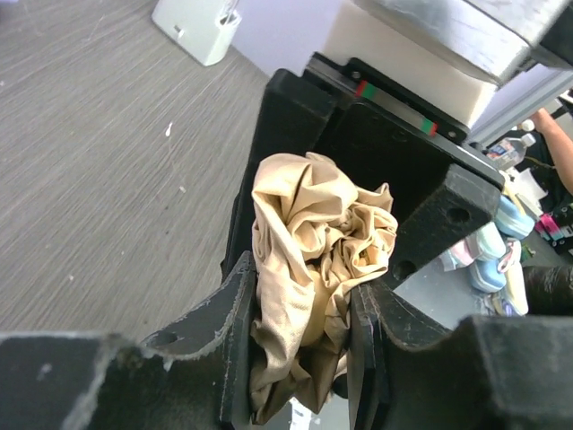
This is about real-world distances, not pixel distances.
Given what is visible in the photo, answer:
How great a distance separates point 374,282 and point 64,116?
41.6 centimetres

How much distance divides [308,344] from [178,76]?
526mm

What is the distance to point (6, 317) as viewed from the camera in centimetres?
30.2

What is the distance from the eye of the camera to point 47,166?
38.0 centimetres

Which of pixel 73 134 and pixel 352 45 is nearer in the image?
pixel 352 45

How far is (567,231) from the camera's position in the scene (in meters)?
4.01

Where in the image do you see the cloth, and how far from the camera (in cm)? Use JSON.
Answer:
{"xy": [316, 259], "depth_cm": 11.9}

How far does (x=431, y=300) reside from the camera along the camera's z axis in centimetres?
65.1

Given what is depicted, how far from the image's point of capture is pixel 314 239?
11.6 cm

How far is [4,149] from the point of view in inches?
14.36

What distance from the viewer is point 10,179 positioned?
13.93 inches

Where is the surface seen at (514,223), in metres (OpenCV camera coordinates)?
(0.458, 0.016, 0.740)

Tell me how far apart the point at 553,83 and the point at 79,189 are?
2.393 feet

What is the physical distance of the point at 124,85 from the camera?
49.2 centimetres

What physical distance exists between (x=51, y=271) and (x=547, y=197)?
150.5 cm

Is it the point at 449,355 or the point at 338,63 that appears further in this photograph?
the point at 338,63

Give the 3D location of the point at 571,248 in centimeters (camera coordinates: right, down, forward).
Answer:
(314.4, 36.6, 399.4)

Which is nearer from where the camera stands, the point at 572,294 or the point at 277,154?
the point at 277,154
